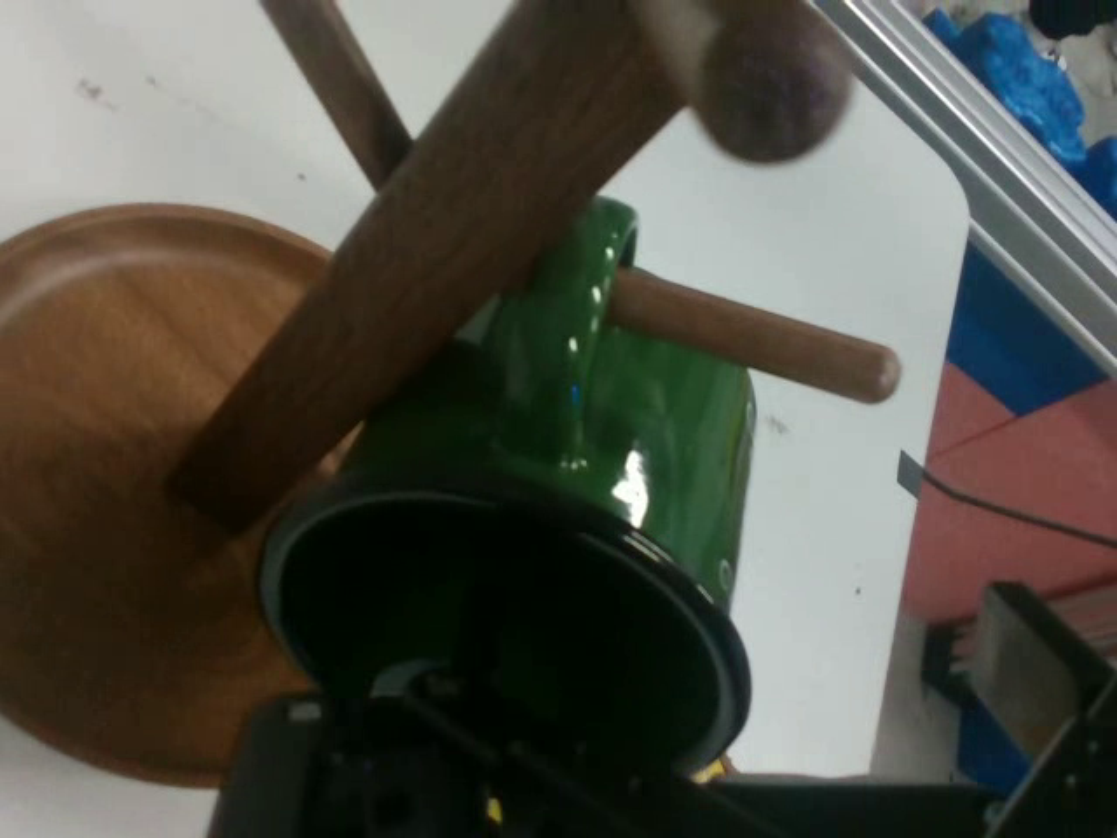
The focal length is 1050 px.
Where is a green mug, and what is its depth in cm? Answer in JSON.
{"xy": [526, 528], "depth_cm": 17.3}
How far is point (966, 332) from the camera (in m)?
0.890
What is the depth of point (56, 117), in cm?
29.0
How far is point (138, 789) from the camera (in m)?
0.237
